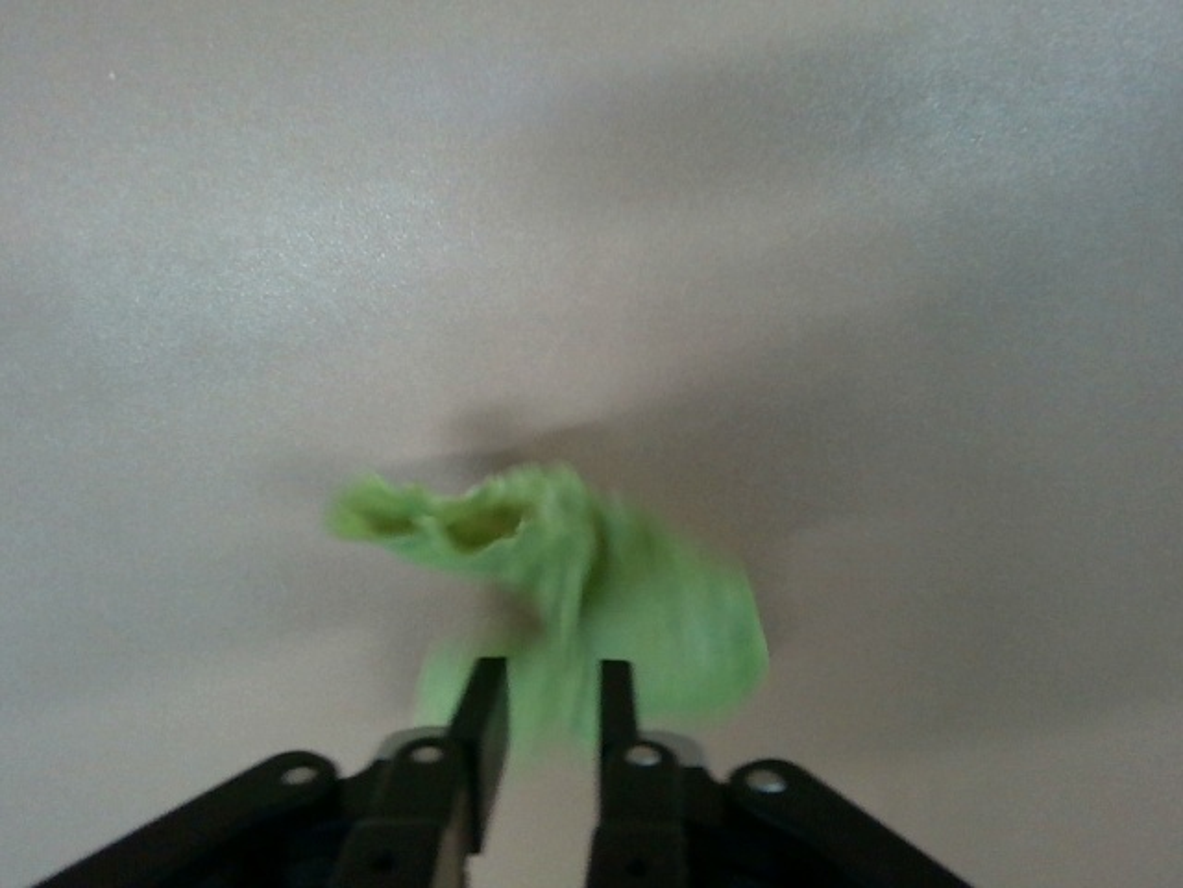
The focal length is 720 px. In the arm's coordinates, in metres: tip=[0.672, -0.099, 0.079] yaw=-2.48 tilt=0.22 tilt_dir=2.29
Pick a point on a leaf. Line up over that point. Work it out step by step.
Leaf: at (557, 572)
Spot straight below the gripper: (560, 596)
Gap right in the picture ≈ -0.001 m
Gap up in the picture ≈ 0.008 m
Picture right, in the arm's axes = (cos(yaw), sin(yaw)) = (cos(-2.48), sin(-2.48)) = (-0.789, -0.614)
Picture up, in the arm's axes = (-sin(yaw), cos(yaw)) = (0.614, -0.789)
Move = gap right × picture right + gap up × picture up = -0.001 × (-0.789, -0.614) + 0.008 × (0.614, -0.789) = (0.006, -0.006) m
New position = tip + move = (0.672, -0.099) + (0.006, -0.006) = (0.678, -0.105) m
Distance to move = √(0.006² + (-0.006)²) = 0.008 m
Lined up before the move (within 0.02 m)? 0.008 < 0.02, so yes
